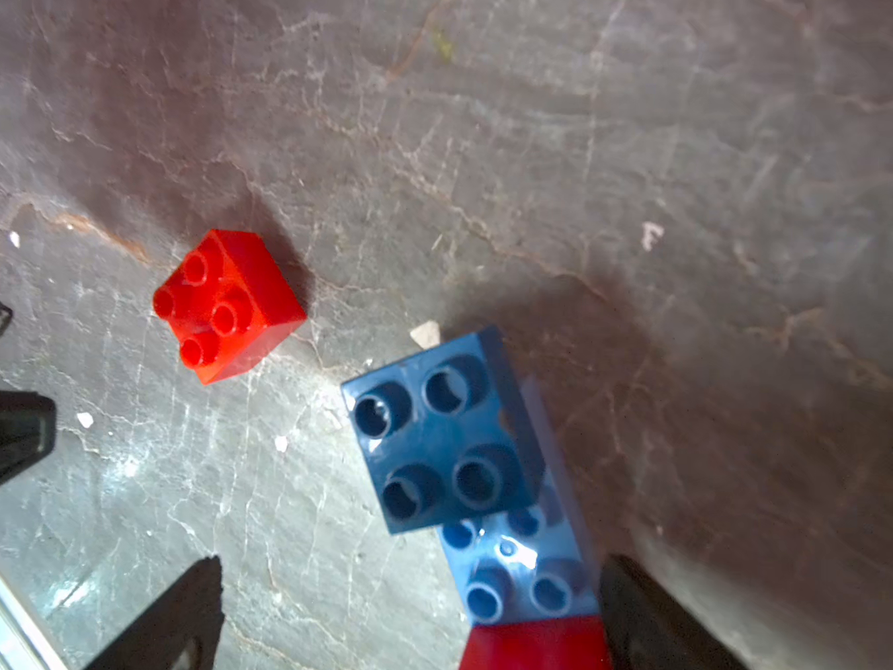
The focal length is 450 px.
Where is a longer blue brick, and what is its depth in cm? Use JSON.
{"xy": [524, 567], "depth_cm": 9.8}
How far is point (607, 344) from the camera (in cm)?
10.8
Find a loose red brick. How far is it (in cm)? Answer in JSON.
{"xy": [228, 305], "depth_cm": 12.2}
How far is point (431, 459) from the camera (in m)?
0.086
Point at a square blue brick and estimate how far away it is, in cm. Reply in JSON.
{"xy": [436, 434], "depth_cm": 8.5}
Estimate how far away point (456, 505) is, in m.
0.085
